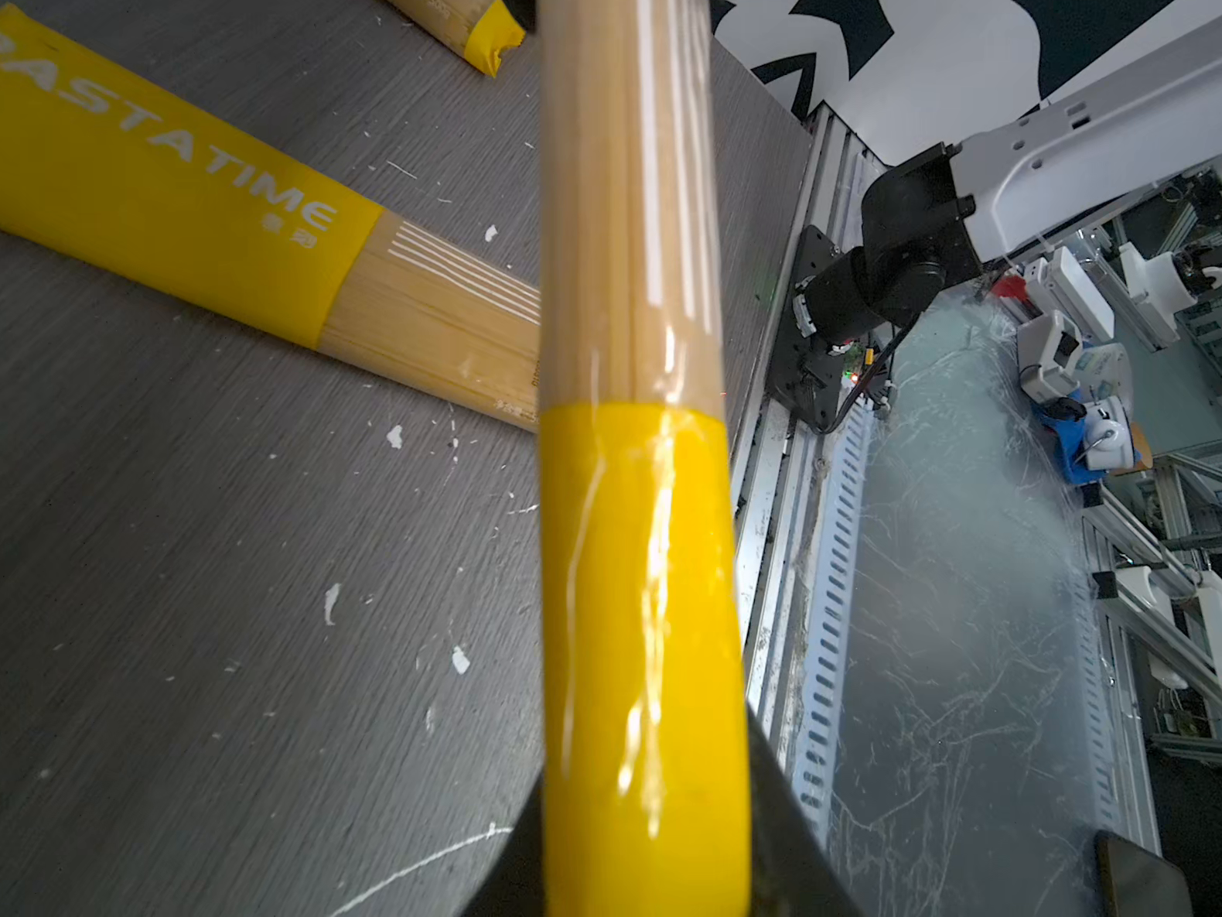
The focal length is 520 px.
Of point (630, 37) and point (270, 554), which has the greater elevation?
Point (630, 37)
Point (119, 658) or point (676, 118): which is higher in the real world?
Point (676, 118)
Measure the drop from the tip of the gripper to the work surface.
18.1 cm
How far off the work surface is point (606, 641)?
22.0 cm
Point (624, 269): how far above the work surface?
22.6 cm
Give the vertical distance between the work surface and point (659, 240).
22.8 cm
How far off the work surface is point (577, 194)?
22.4 cm
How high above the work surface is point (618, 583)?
22.2 cm
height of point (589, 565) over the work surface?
22.0 cm
